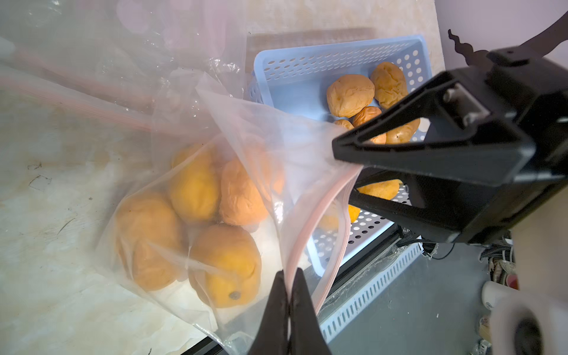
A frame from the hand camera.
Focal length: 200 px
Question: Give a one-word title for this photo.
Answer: Bagging

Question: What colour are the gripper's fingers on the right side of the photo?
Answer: The gripper's fingers are black.

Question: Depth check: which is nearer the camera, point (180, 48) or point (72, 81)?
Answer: point (72, 81)

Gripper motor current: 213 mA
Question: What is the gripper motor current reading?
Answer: 213 mA

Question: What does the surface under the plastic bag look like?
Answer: It is a pale, cream-coloured surface with a mottled, marble-like pattern.

